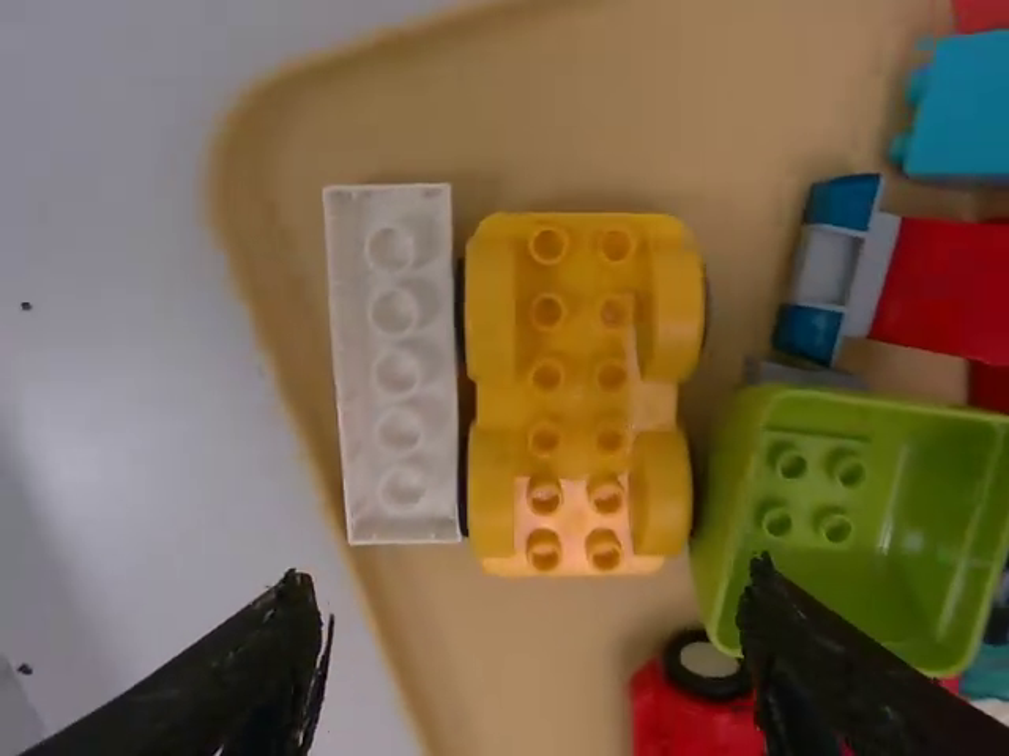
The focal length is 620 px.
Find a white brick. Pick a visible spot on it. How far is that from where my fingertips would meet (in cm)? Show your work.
Where the fingertips would meet: at (521, 607), depth ~ 9.5 cm
White brick: at (394, 363), depth ~ 16.3 cm
Ahead = object depth - fingertip depth = 16.3 - 9.5 = 6.8 cm
Right of the fingertips ~ -3.3 cm
Down from the fingertips ~ -4.0 cm
Total distance = sqrt(ahead**2 + right**2 + down**2) = sqrt(6.8**2 + (-3.3)**2 + (-4.0)**2) = 8.6 cm
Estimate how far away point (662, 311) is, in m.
0.146
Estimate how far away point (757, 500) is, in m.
0.162
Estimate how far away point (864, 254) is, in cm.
15.9
